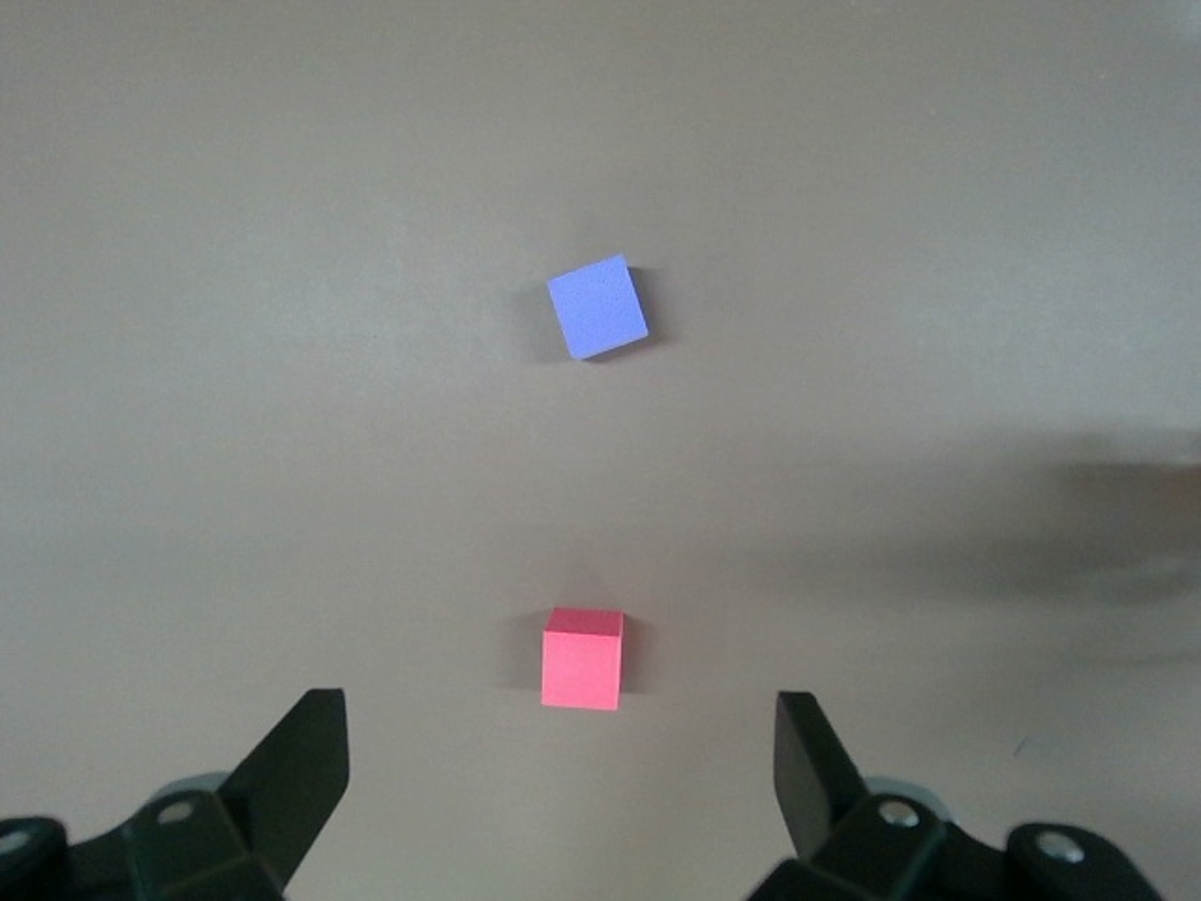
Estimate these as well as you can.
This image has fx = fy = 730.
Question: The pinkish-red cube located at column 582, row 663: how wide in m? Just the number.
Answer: 0.064

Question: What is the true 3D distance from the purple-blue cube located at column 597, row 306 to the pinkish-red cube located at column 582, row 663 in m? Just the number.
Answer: 0.277

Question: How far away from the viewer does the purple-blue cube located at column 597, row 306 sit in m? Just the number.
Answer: 0.539

